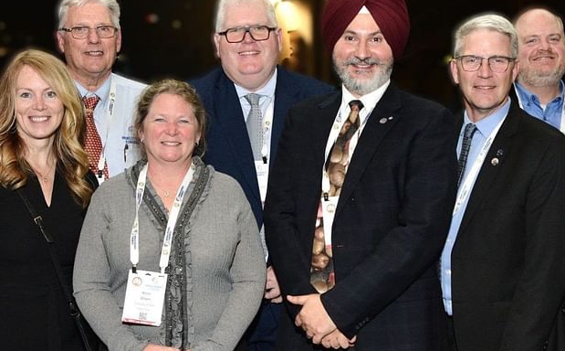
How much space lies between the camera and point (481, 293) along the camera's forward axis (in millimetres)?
3027

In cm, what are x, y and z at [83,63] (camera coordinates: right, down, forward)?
(-99, -56, 396)

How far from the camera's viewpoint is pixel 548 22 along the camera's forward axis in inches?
180

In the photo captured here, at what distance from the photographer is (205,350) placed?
292 centimetres

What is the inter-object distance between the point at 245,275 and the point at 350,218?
19.1 inches

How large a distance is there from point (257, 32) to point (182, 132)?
91 cm

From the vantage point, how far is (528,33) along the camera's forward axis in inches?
181

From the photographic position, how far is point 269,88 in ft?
12.8

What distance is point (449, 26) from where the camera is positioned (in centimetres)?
1298

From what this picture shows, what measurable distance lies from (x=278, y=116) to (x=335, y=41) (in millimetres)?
756

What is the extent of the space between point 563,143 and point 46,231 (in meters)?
2.06

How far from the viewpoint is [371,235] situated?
291 centimetres

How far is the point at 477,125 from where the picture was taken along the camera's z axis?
330 cm

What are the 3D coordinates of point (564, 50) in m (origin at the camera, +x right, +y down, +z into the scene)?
(1.61, -0.71, 4.51)

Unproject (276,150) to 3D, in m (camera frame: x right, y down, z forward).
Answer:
(-0.03, -0.12, 3.70)

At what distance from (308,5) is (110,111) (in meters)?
10.1

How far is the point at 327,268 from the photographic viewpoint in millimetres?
2998

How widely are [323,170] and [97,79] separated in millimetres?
1544
